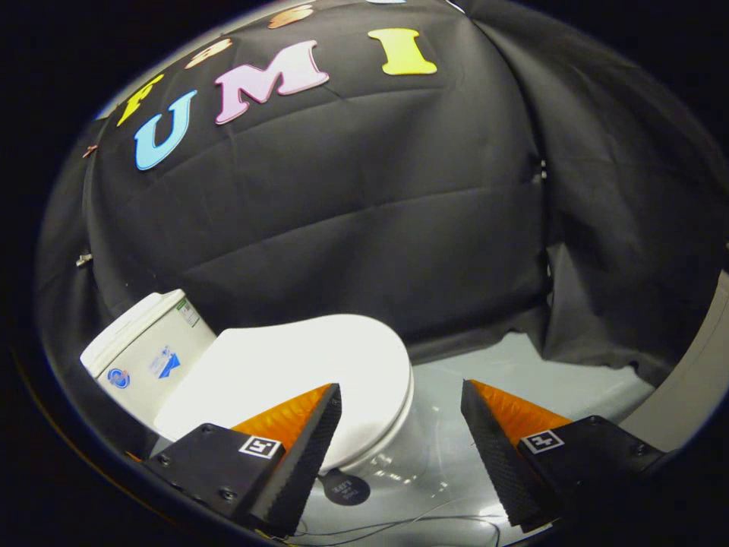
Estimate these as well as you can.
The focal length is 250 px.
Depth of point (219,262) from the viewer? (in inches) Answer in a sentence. The estimated depth of point (219,262) from the camera is 27.3 inches.
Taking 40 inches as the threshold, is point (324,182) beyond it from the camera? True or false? false
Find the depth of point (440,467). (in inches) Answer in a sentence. Relative to the camera, point (440,467) sits at a depth of 15.5 inches.
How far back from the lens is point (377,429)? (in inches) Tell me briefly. Measured from the camera, point (377,429) is 8.7 inches away.
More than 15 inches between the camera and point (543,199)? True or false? true
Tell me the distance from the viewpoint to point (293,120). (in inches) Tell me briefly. Along the camera's viewing axis, point (293,120) is 21.5 inches out.
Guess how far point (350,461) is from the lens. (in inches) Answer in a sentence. The distance between the camera and point (350,461) comes out to 7.7 inches.
